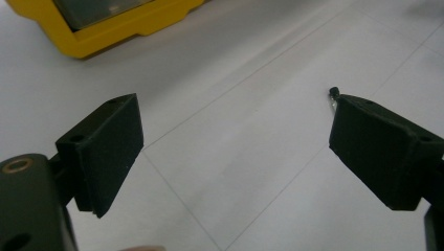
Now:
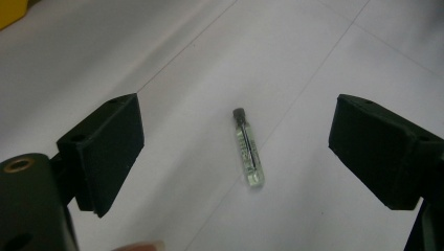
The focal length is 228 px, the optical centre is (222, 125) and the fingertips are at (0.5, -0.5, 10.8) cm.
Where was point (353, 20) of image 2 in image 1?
[422, 43]
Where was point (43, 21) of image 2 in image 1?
[195, 22]
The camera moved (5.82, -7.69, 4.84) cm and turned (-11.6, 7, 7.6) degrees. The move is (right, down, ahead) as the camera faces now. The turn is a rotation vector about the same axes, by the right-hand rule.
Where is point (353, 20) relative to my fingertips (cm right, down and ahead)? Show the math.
Same point in image 1: (422, 43)
Lens distortion: small
Corrected for the turn = (422, 43) rotated by (11.6, -7, -7.6) degrees = (380, -28)
Shift in y = -28 − 20 = -48 px
Pixels from centre = -28 − 125 = -153 px
Depth = (focal length × move down − pixels from centre × move ahead) / shift = (228 × (-7.69) − (-153) × 4.84) / (-48) = (-1753.32 − (-740.52)) / (-48) = -1012.8 / (-48) = 21.1 cm
Right of the camera ≈ 12.3 cm
Down from the camera ≈ -9.8 cm
From the fingertips = (right, down, depth) − fingertips = (12.3, -9.8, 21.1) − (0.5, -0.5, 10.8) = (11.8, -9.3, 10.3) cm
Is that point where the fingertips would close? no
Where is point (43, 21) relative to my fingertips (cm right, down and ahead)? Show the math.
Same point in image 1: (195, 22)
Lens distortion: small
Corrected for the turn = (195, 22) rotated by (11.6, -7, -7.6) degrees = (142, -37)
Shift in x = 142 − 43 = 99 px
Pixels from centre = 142 − 222 = -80 px
Depth = (focal length × move right − pixels from centre × move ahead) / shift = (228 × 5.82 − (-80) × 4.84) / 99 = (1326.96 − (-387.2)) / 99 = 1714.16 / 99 = 17.3 cm
Right of the camera ≈ -13.7 cm
Down from the camera ≈ -8.1 cm
From the fingertips = (right, down, depth) − fingertips = (-13.7, -8.1, 17.3) − (0.5, -0.5, 10.8) = (-14.2, -7.6, 6.5) cm
Is that point where the fingertips would close? no
